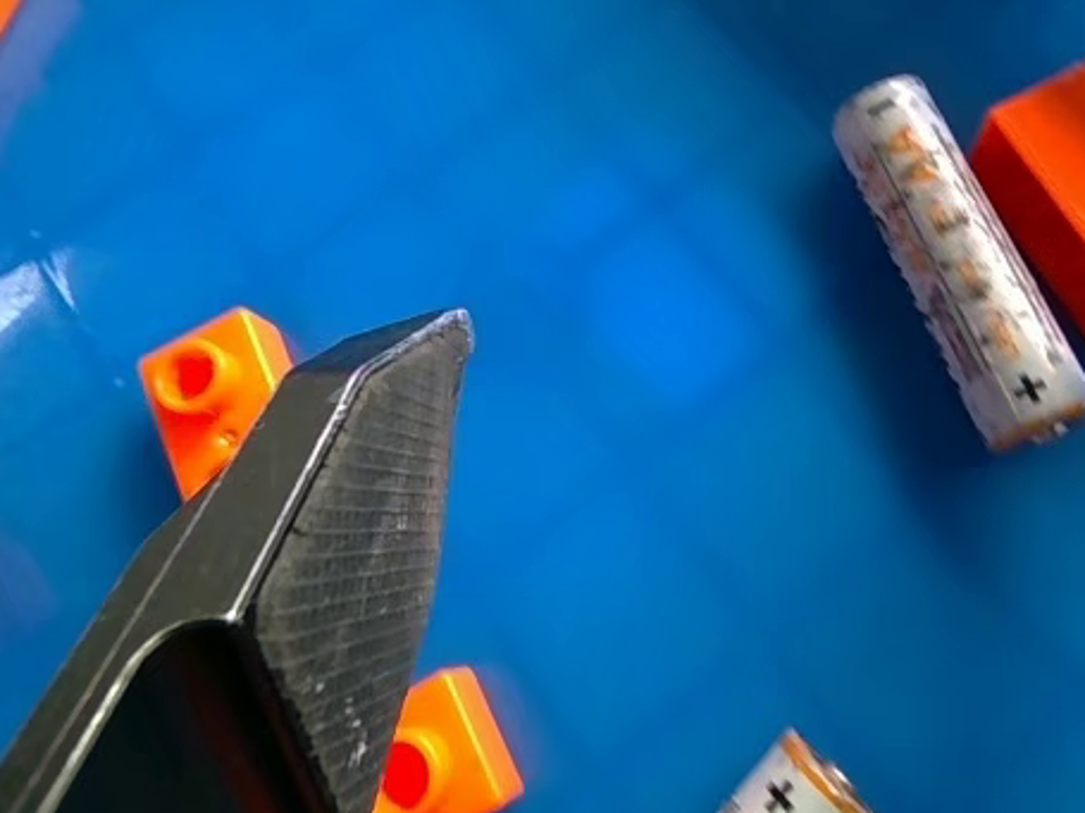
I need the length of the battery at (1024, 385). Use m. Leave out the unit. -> 0.050
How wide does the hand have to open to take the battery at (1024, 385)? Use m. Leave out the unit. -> 0.013
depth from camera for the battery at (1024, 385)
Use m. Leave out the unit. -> 0.112
